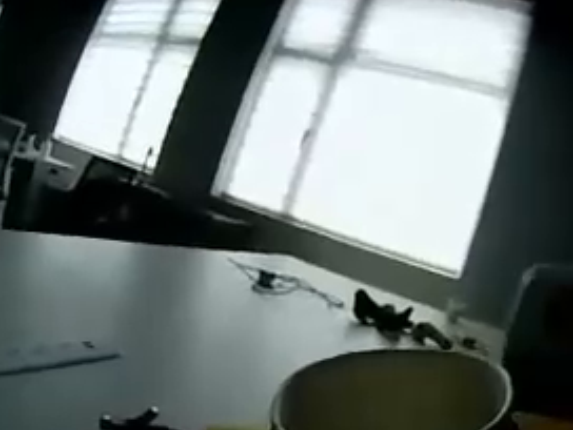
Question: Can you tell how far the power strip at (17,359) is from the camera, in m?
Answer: 0.44 m

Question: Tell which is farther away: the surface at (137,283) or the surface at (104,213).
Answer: the surface at (104,213)

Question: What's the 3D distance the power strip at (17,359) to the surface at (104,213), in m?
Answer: 2.34 m

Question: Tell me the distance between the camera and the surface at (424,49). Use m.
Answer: 2.56 m

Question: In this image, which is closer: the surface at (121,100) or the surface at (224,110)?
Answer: the surface at (224,110)

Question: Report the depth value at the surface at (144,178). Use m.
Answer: 3.37 m

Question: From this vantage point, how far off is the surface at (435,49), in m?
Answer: 2.53 m

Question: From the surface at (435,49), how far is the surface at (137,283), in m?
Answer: 2.34 m

